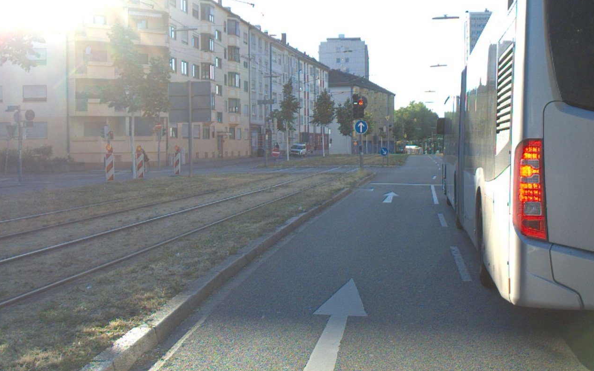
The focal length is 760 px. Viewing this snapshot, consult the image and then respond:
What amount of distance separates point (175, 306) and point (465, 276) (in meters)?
3.74

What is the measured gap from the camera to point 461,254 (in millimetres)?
10921

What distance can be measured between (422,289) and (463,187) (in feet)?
14.7

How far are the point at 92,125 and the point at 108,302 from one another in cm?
5662

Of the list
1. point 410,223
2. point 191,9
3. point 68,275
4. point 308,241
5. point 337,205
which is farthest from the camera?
point 191,9

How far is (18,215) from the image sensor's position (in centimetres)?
1751

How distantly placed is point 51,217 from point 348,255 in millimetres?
8728

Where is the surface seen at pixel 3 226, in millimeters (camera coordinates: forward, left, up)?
(14892, 5653, -753)

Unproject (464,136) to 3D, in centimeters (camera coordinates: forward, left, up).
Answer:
(1233, -275, 76)

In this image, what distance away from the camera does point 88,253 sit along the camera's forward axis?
11.0 metres

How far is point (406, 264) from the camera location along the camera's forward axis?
390 inches

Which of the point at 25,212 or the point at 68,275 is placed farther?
the point at 25,212

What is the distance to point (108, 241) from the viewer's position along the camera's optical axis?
40.2 feet

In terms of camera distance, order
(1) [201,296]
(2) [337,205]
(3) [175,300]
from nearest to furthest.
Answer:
1. (3) [175,300]
2. (1) [201,296]
3. (2) [337,205]

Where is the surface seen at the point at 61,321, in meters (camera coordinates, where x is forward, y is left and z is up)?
(6.37, 1.93, -1.06)

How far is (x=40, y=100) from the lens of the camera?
60737 mm

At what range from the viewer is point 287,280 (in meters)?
8.82

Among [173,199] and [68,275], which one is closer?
[68,275]

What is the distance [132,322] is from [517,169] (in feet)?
10.7

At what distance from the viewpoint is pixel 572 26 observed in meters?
5.14

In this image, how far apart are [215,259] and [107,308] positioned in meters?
2.54

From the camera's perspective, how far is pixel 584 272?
515 cm

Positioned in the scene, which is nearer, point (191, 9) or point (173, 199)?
point (173, 199)
